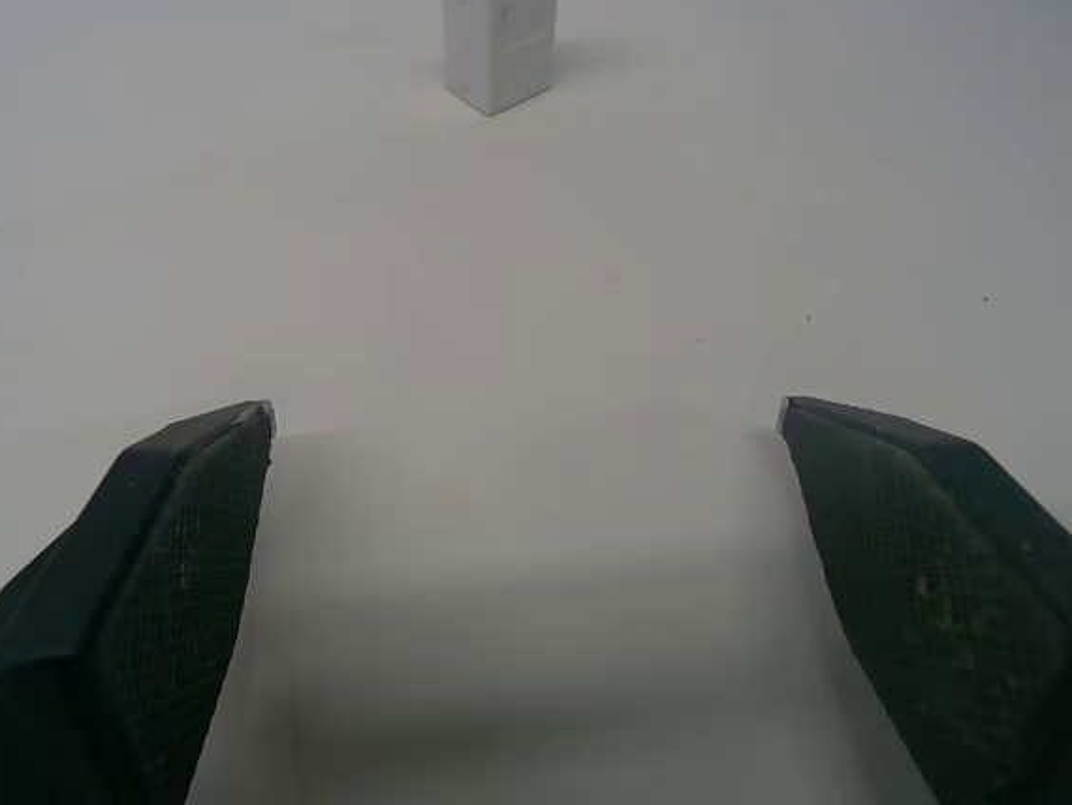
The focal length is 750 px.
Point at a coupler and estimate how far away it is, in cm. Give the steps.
Pixel: (503, 12)
Edge pixels: (442, 13), (555, 13)
Span in pixels = 555 - 442 = 113 px
True span: about 2.7 cm
Distance from the camera = focal length * true span / span in pixels = 750 * 2.7 / 113 = 17.9 cm
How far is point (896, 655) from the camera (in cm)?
7.4
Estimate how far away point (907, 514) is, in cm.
7.3
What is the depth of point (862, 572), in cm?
8.1
